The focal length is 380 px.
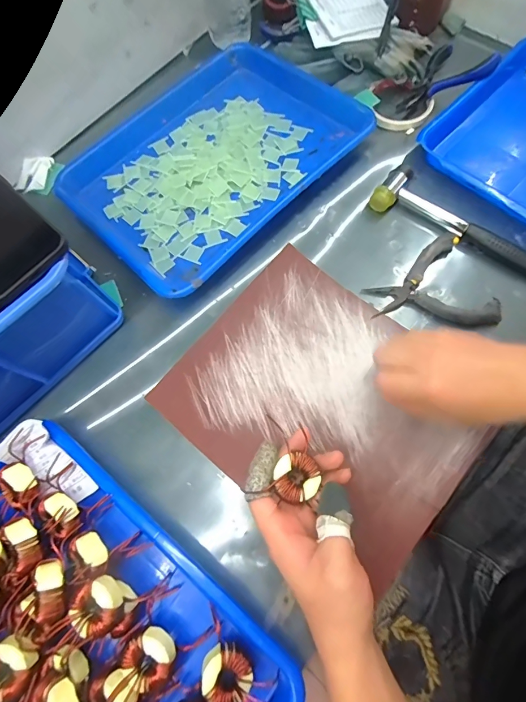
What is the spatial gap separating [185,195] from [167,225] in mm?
44

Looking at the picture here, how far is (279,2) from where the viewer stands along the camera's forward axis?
533 millimetres

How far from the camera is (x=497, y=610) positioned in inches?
14.12

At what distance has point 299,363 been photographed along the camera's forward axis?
0.392 meters

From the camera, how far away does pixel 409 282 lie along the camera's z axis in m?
0.406

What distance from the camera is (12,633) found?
300 millimetres

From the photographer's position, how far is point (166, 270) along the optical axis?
0.425m

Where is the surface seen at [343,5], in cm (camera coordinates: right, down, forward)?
(10.9, -46.5, 51.1)

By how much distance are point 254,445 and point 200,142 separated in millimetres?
382

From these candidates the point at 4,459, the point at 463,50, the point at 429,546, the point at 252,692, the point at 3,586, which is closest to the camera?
the point at 252,692

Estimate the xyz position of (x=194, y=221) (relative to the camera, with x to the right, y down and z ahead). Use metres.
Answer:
(-0.080, -0.152, 0.444)

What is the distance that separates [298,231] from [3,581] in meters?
0.431

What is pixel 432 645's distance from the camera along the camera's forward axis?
0.369 metres

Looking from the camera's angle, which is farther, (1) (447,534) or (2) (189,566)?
(1) (447,534)

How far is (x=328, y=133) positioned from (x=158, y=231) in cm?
24.6

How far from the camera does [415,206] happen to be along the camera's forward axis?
1.431 ft

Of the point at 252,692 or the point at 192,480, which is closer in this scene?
the point at 252,692

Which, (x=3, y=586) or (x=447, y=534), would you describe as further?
(x=447, y=534)

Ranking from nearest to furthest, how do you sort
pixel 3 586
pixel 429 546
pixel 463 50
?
pixel 3 586 < pixel 429 546 < pixel 463 50

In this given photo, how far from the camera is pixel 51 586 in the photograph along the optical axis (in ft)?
0.951

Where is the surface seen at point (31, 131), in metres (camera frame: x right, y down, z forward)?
(-0.311, -0.295, 0.510)

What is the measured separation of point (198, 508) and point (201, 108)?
1.634ft

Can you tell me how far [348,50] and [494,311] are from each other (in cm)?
38.0
